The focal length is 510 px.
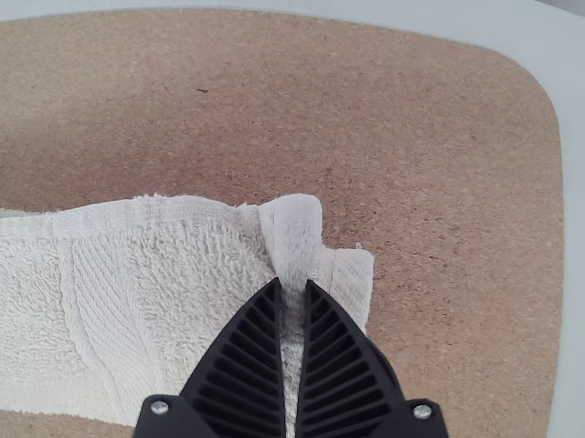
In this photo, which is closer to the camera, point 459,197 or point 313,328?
point 313,328

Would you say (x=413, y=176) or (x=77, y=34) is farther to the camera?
(x=77, y=34)

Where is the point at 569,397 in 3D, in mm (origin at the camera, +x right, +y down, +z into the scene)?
(127, 79, 192)

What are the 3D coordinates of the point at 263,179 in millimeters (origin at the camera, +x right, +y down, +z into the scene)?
(-16, -22, 221)

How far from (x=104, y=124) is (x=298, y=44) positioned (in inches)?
4.16

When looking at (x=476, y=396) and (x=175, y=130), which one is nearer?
(x=476, y=396)

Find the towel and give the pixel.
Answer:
[183, 284]

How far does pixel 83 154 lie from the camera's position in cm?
22.5

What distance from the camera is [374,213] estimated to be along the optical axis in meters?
0.22

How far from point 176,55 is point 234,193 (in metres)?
0.09

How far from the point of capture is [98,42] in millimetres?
244

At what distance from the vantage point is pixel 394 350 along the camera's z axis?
0.20m

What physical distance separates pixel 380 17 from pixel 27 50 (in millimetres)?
211

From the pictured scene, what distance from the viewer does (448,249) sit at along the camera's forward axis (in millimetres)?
212

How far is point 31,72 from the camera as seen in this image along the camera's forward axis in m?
0.24

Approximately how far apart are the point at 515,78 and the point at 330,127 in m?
0.11

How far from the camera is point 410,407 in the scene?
0.313 feet

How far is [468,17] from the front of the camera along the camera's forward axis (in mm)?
249
